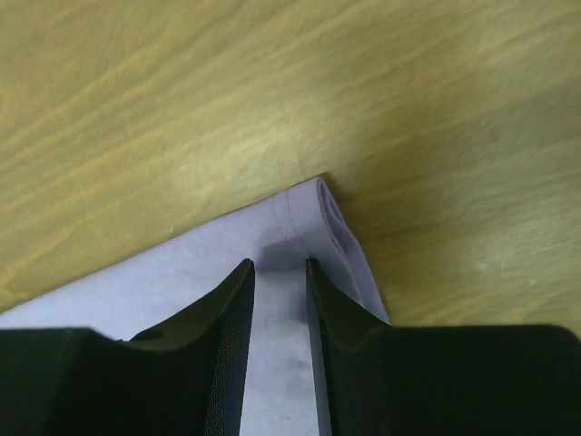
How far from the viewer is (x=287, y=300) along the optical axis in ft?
0.554

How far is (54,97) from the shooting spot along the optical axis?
0.168m

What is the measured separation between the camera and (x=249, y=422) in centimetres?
19.5

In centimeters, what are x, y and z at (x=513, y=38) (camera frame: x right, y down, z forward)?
(6.6, -5.4, 10.5)

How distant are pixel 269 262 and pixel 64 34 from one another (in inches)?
5.33

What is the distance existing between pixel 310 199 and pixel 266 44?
2.32 inches

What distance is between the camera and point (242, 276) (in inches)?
4.84

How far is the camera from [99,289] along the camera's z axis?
0.204 meters

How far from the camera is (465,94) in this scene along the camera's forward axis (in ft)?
0.373

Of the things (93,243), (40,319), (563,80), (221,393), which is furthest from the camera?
(40,319)

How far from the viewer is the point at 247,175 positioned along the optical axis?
0.149 m

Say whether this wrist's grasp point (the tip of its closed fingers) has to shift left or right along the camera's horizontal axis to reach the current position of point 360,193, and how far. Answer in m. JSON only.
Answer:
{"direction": "right", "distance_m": 0.032}

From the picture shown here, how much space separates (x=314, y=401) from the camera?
0.179 metres

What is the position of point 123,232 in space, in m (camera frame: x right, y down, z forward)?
(-0.088, 0.006, 0.183)

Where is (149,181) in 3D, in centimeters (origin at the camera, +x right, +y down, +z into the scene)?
(-6.7, -1.8, 16.7)

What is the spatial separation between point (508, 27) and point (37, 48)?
0.191 m

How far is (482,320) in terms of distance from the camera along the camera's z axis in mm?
137

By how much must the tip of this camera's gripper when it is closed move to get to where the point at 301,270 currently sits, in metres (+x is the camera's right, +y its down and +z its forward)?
(0.010, 0.003, 0.011)

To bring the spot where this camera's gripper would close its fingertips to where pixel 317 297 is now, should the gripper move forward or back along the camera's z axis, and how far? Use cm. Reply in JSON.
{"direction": "back", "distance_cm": 4.7}

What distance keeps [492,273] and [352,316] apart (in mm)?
73

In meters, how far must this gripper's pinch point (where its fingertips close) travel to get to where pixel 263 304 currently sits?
0.034

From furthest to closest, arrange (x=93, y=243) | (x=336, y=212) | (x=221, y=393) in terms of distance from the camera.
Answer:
1. (x=93, y=243)
2. (x=336, y=212)
3. (x=221, y=393)

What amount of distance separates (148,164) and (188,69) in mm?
48

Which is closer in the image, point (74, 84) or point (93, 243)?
point (74, 84)

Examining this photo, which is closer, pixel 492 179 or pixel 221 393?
pixel 221 393

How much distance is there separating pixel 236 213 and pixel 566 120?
0.398 ft

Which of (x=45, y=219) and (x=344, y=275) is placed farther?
(x=45, y=219)
